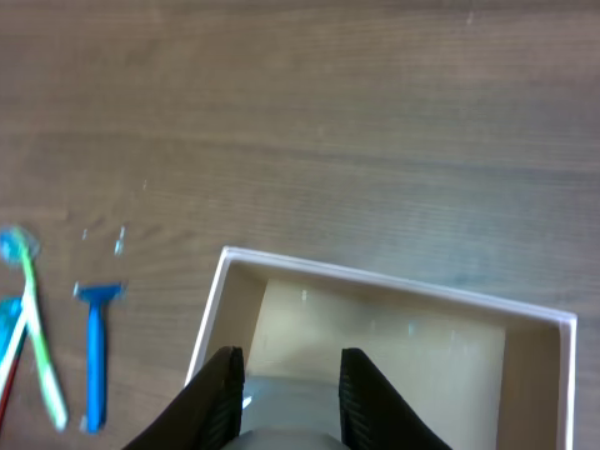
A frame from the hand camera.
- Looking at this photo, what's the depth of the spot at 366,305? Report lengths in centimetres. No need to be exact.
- approximately 32 cm
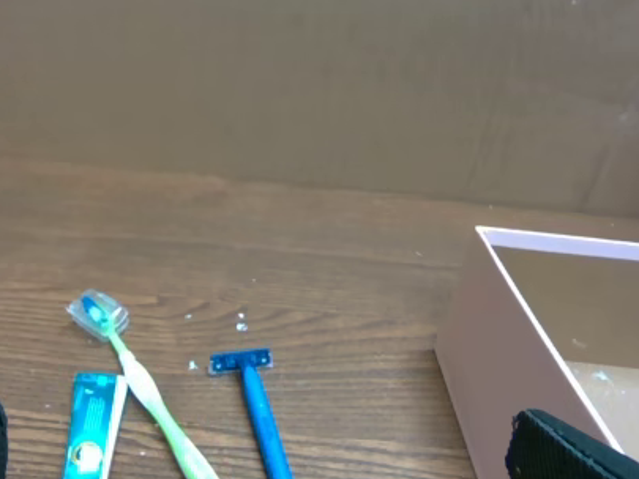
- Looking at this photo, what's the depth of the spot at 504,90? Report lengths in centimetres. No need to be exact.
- approximately 58 cm
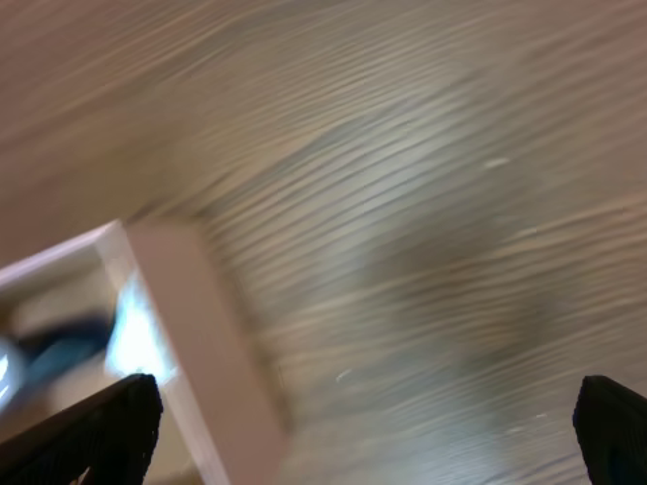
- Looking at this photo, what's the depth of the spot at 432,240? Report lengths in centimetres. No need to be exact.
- approximately 31 cm
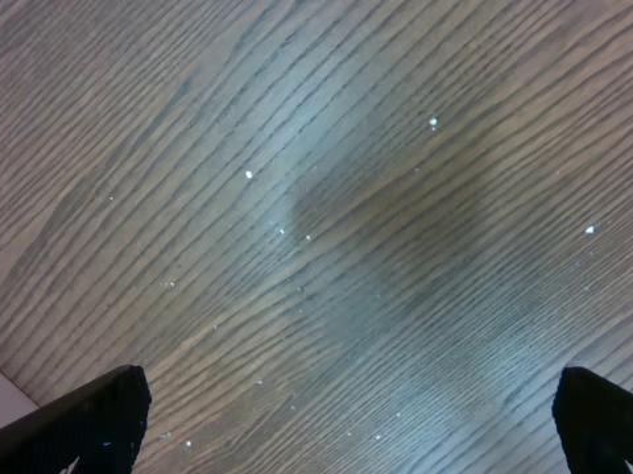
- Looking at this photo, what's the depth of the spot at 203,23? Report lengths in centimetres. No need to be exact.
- approximately 25 cm
